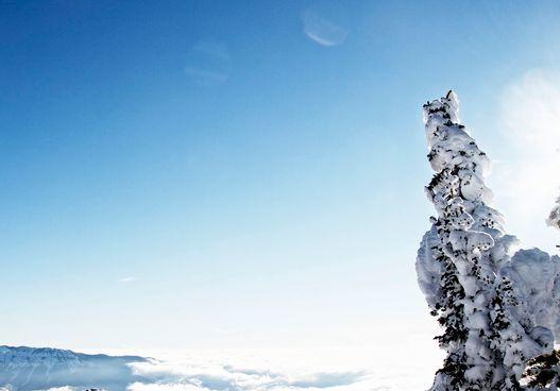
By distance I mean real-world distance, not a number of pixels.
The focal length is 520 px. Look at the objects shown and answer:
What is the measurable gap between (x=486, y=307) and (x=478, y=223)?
1725 millimetres

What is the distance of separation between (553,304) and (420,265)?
2516mm

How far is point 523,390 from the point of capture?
9.03 meters

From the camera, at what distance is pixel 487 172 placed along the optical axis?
1175 cm

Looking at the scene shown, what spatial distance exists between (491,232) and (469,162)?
160 centimetres

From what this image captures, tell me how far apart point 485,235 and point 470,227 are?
14.0 inches

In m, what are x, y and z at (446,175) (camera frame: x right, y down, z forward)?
(3.40, -0.35, 11.74)

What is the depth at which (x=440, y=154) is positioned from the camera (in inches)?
468

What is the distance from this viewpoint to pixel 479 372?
9848mm

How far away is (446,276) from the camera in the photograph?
11.2 metres

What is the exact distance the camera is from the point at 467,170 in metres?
11.6

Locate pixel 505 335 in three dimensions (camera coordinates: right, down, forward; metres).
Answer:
(3.90, 2.51, 9.69)

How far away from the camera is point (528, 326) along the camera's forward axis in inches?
395

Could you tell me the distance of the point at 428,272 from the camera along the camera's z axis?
1172cm

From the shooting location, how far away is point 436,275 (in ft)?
38.4

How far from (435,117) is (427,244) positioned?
2812mm

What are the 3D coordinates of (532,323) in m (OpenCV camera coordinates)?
(4.54, 2.40, 10.16)

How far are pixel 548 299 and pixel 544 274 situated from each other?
48 cm
